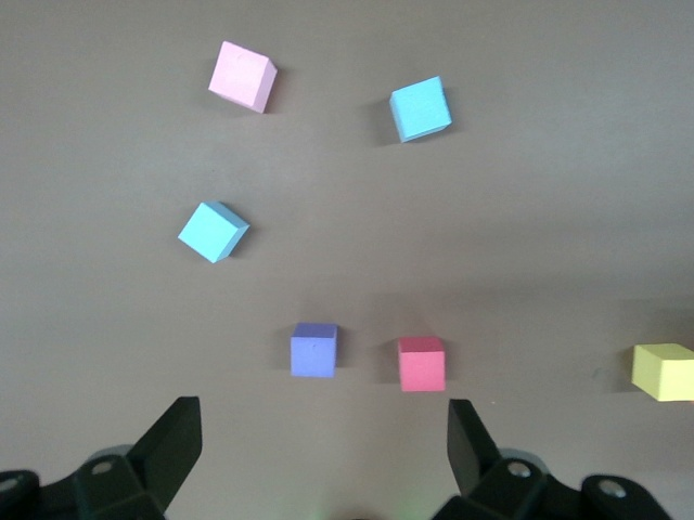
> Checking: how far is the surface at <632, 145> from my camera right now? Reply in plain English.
58.4 cm or so.
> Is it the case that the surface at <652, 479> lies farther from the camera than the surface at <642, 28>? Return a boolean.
true
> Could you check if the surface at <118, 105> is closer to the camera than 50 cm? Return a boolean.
false
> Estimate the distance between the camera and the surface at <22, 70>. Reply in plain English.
The camera is 59.4 cm from the surface at <22, 70>.
